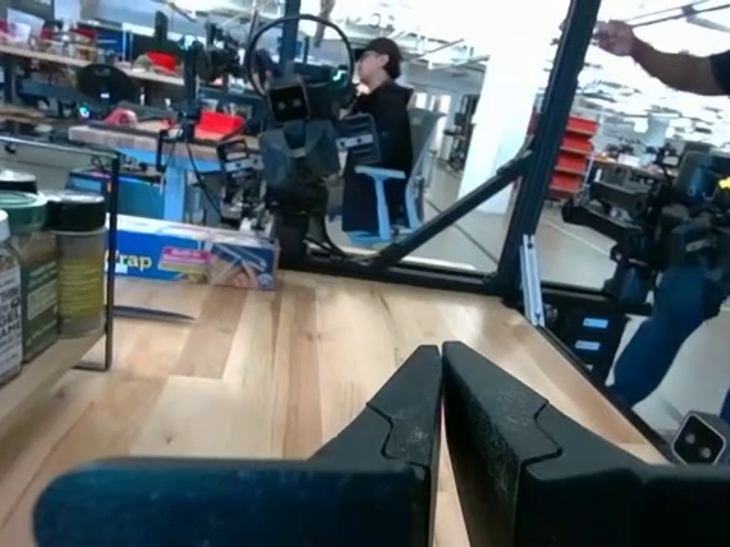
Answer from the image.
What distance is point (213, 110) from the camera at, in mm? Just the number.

2617

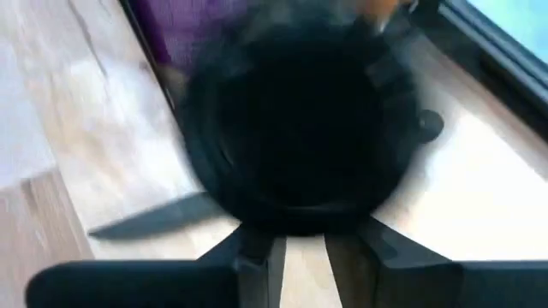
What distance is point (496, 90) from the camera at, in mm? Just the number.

205

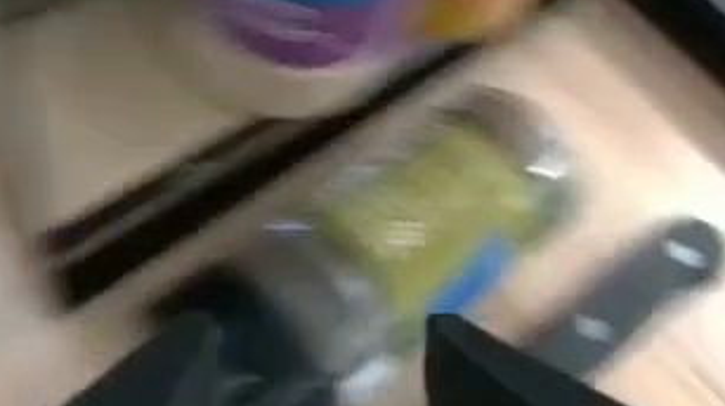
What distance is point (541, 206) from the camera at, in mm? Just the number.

198

